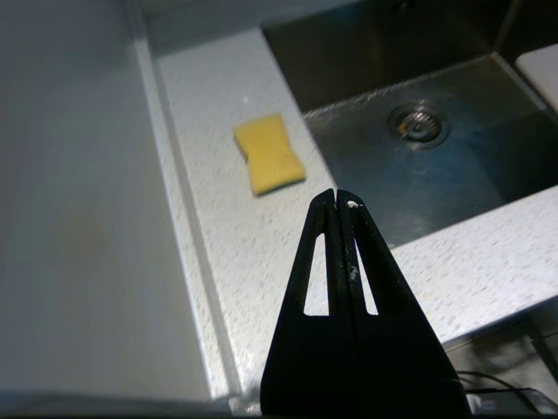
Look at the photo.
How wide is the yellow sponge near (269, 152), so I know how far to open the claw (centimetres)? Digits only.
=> 5.4
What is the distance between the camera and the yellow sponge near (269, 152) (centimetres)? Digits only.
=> 44.3
